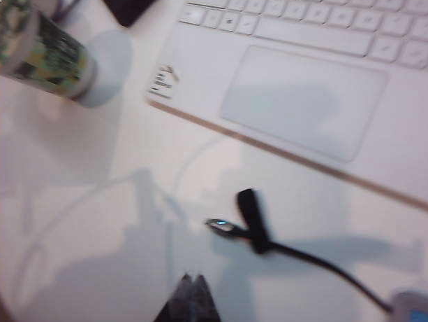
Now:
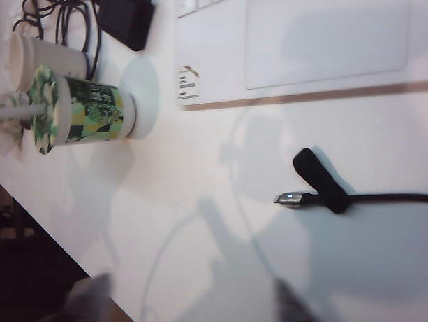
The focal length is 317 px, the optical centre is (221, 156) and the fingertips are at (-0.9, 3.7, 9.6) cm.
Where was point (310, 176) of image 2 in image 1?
[247, 213]
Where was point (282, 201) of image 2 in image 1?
[212, 225]
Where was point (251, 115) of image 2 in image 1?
[213, 138]
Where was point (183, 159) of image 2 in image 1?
[128, 147]
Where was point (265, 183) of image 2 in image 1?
[203, 203]
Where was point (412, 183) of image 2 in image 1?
[326, 252]
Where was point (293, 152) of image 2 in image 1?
[239, 187]
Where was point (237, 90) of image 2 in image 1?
[210, 113]
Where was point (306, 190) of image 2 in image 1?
[239, 224]
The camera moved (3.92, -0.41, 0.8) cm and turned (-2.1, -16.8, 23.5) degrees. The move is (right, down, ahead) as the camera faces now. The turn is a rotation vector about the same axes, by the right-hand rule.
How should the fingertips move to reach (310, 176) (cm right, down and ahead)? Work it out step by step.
Same point in image 1: (247, 213)
Lens distortion: small
With the camera's turn undone = (247, 213) rotated by (2.1, 16.8, -23.5) degrees = (363, 169)
Shift in x = 363 - 310 = 53 px
Pixels from centre = 363 - 221 = 142 px
Depth = (focal length · move right - pixels from centre · move ahead) / shift = (317 · 3.92 - 142 · 0.8) / 53 = (1242.64 - 113.6) / 53 = 1129.04 / 53 = 21.3 cm
Right of the camera = (x - centre x) · depth / focal length = (310 - 221) · 21.3 / 317 = 6.0 cm
Down from the camera = (y - centre y) · depth / focal length = (176 - 156) · 21.3 / 317 = 1.3 cm
Offset = (right, down, depth) - fingertips = (6.0, 1.3, 21.3) - (-0.9, 3.7, 9.6) = (6.9, -2.4, 11.7) cm
Between the fingers? no
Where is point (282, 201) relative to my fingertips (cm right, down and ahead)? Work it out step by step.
Same point in image 1: (212, 225)
Lens distortion: small
With the camera's turn undone = (212, 225) rotated by (2.1, 16.8, -23.5) degrees = (332, 195)
Shift in x = 332 - 282 = 50 px
Pixels from centre = 332 - 221 = 111 px
Depth = (focal length · move right - pixels from centre · move ahead) / shift = (317 · 3.92 - 111 · 0.8) / 50 = (1242.64 - 88.8) / 50 = 1153.84 / 50 = 23.1 cm
Right of the camera = (x - centre x) · depth / focal length = (282 - 221) · 23.1 / 317 = 4.4 cm
Down from the camera = (y - centre y) · depth / focal length = (201 - 156) · 23.1 / 317 = 3.3 cm
Offset = (right, down, depth) - fingertips = (4.4, 3.3, 23.1) - (-0.9, 3.7, 9.6) = (5.3, -0.4, 13.5) cm
Between the fingers? no
